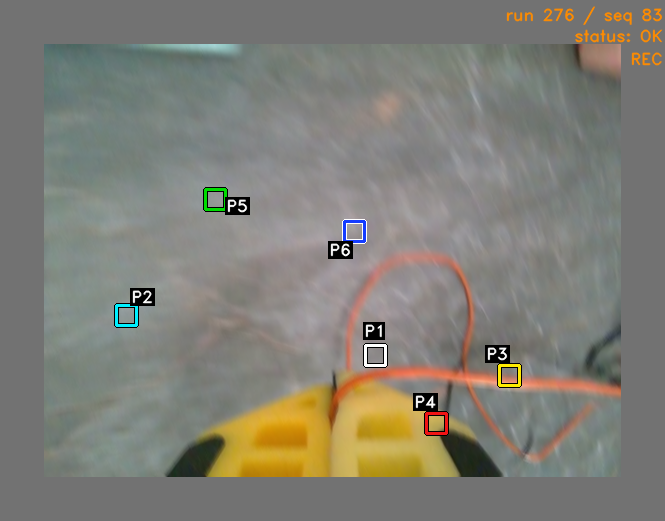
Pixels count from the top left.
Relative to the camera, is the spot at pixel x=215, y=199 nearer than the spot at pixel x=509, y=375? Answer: Yes.
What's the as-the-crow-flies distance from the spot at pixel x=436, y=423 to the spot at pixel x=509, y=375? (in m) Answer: Approximately 0.184 m.
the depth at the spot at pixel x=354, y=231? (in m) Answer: Approximately 0.195 m.
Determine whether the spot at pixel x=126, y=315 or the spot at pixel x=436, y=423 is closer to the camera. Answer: The spot at pixel x=436, y=423.
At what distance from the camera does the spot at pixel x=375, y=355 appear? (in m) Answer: Approximately 0.195 m.
